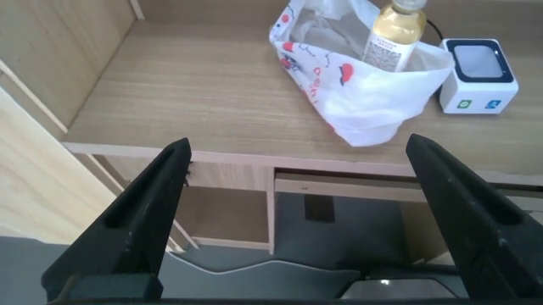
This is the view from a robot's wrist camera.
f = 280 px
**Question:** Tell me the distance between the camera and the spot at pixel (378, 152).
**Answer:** 0.400 m

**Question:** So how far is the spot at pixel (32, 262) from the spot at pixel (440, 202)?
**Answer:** 1.355 m

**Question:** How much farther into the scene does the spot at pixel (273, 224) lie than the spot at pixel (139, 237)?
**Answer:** 0.647 m

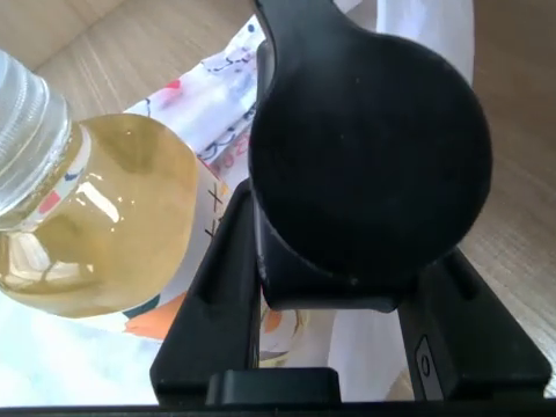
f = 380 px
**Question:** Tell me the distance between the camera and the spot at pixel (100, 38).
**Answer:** 0.494 m

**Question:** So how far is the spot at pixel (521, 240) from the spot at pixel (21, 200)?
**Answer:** 0.217 m

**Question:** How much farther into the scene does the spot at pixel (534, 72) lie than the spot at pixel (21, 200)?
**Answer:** 0.156 m

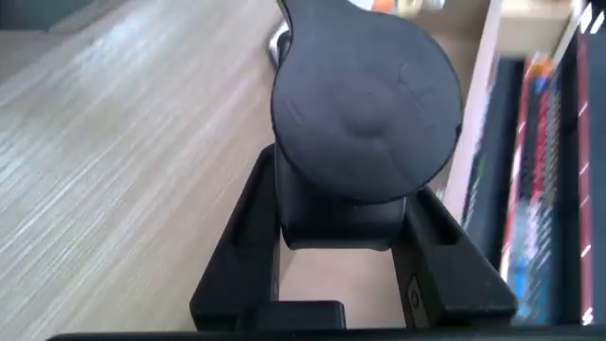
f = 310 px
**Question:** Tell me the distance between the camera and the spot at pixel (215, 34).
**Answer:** 0.319 m

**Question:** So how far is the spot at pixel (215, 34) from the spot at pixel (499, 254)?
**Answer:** 0.512 m

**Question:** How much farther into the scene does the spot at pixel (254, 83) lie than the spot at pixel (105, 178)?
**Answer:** 0.143 m

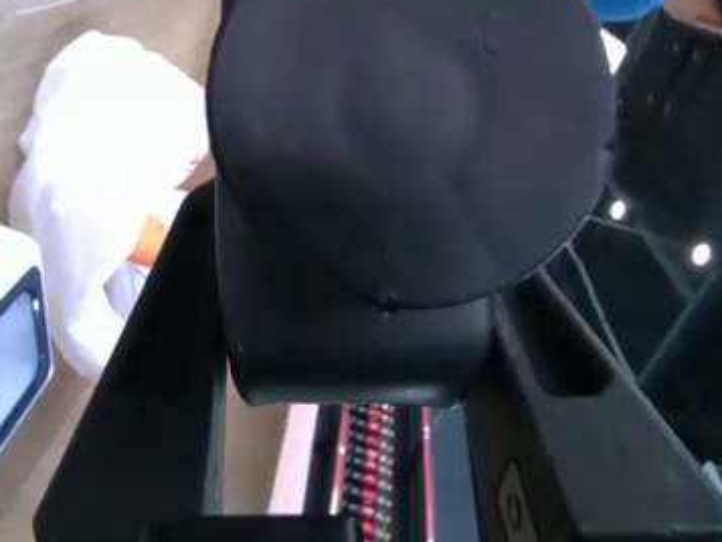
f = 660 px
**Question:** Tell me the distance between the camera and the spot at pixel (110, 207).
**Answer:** 0.395 m

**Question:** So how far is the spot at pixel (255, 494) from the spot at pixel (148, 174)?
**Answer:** 0.288 m

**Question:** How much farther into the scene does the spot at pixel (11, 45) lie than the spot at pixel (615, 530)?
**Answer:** 0.298 m

